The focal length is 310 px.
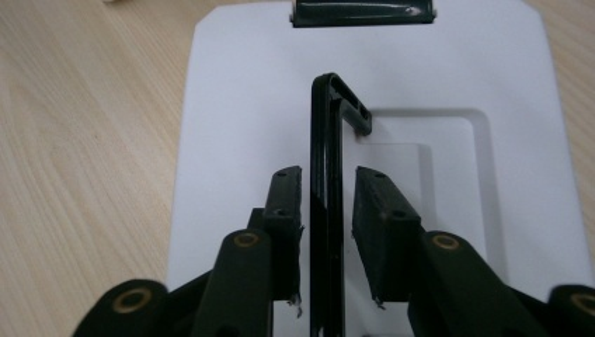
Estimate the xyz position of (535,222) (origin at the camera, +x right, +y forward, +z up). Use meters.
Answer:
(0.099, 0.125, -0.022)

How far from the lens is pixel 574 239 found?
0.123 metres

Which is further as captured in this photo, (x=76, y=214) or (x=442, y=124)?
(x=76, y=214)

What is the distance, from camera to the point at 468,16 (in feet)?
0.479

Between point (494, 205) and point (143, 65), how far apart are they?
0.201 m

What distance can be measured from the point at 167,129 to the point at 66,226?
75 mm

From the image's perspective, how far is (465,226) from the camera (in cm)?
13.3

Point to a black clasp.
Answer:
[364,13]

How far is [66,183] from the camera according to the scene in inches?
6.70

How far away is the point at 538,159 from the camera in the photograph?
0.428 feet

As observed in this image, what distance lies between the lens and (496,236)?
0.128 metres

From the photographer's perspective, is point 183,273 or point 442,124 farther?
point 442,124

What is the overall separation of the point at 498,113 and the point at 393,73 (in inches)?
1.96

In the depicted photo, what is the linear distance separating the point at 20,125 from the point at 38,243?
0.072m

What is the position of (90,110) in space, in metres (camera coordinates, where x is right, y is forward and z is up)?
(-0.122, 0.179, 0.034)

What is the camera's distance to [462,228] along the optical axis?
13.3cm

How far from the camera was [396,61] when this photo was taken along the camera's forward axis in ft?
0.473

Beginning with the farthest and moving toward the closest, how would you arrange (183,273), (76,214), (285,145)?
(76,214) → (285,145) → (183,273)
